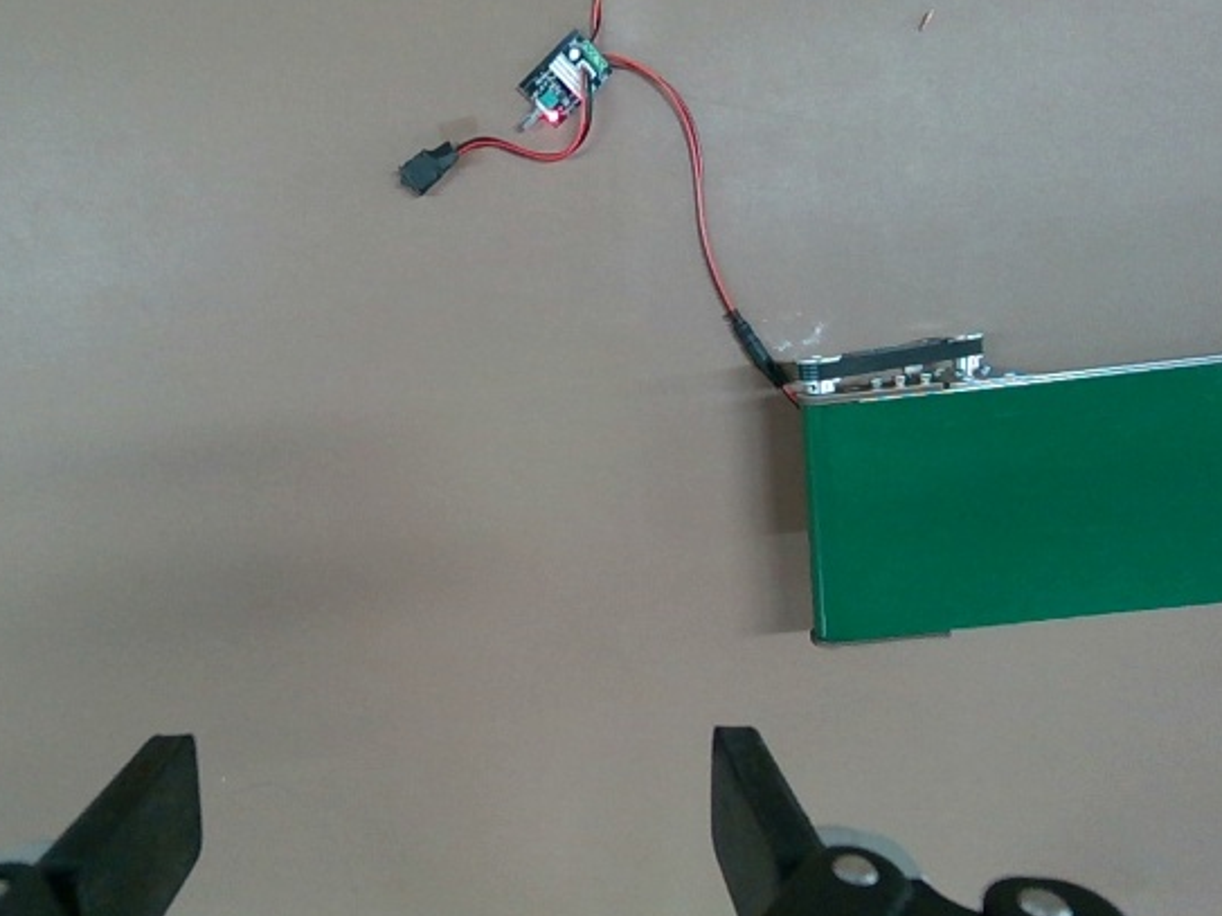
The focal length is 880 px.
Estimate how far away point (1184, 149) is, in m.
0.544
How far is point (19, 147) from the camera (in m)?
0.560
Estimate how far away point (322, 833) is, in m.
0.642
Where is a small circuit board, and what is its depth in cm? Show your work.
Pixel: (577, 68)
Endpoints: (522, 121), (596, 48)
Apparent span = √((596 - 522)² + (121 - 48)²) = 104 px
True span ≈ 6.2 cm
Depth = focal length × true span / apparent span = 880 × 6.2 / 104 = 52.5 cm
